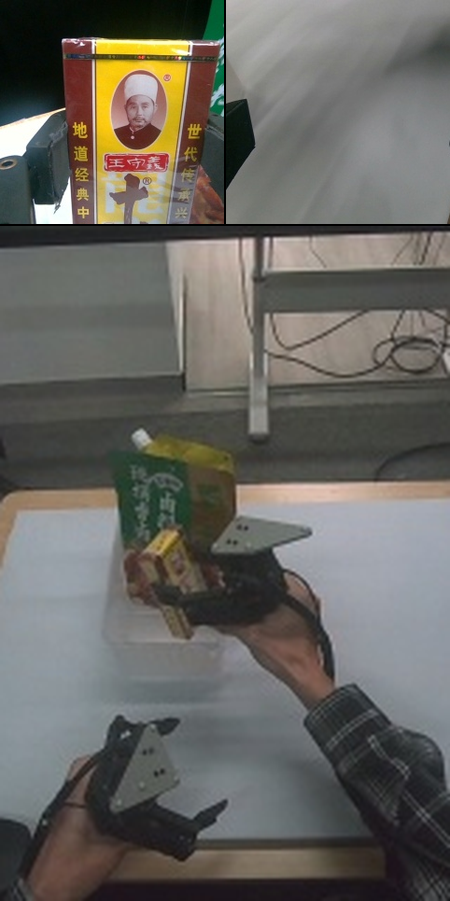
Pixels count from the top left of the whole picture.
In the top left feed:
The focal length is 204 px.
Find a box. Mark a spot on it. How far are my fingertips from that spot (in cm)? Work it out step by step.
Where the fingertips would meet: pixel (131, 123), depth ≈ 11.2 cm
Box: pixel (137, 135), depth ≈ 8.4 cm
Ahead = object depth - fingertip depth = 8.4 - 11.2 = -2.8 cm
Right of the fingertips ≈ 0.0 cm
Down from the fingertips ≈ 0.3 cm
Distance = sqrt(ahead^2 + right^2 + down^2) = sqrt((-2.8)^2 + 0.0^2 + 0.3^2) = 2.8 cm
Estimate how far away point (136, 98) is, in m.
0.08
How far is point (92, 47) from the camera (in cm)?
7.4
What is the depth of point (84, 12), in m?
1.07
